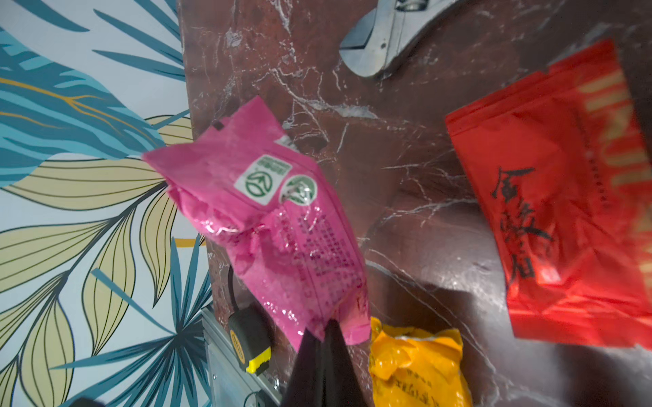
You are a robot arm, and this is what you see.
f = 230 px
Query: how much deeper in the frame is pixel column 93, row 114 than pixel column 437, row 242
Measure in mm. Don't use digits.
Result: One hundred eighty millimetres.
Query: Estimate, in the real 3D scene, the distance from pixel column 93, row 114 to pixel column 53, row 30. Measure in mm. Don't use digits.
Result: Ninety-three millimetres.
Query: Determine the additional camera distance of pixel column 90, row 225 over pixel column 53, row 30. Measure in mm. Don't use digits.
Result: Fifty-three millimetres.
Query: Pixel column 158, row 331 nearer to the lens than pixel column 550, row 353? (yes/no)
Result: No.
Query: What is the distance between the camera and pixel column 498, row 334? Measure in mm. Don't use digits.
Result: One hundred twenty-six millimetres.
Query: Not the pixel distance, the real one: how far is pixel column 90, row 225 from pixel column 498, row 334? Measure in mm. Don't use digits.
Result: Four hundred eighty-three millimetres.
